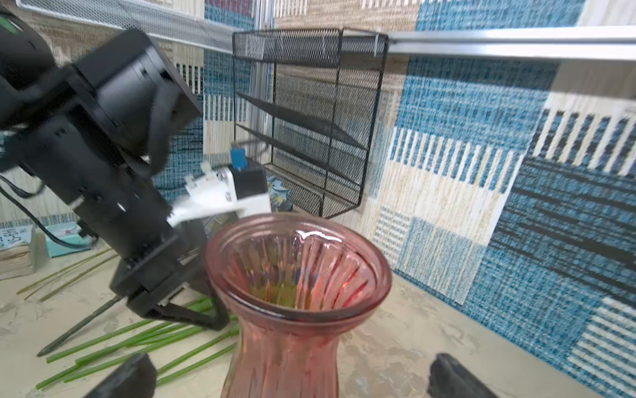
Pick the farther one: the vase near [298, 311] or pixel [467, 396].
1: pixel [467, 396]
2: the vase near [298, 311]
2: the vase near [298, 311]
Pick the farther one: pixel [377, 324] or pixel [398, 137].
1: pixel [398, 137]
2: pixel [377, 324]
1: pixel [398, 137]
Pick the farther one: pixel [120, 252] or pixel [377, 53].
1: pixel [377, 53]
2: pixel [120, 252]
1: pixel [377, 53]
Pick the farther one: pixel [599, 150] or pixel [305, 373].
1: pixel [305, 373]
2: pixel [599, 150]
2: pixel [599, 150]
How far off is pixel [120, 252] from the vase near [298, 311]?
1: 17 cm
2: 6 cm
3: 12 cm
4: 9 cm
1: 17 cm
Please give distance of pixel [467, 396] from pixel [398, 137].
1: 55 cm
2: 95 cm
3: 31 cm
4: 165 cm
1: 55 cm
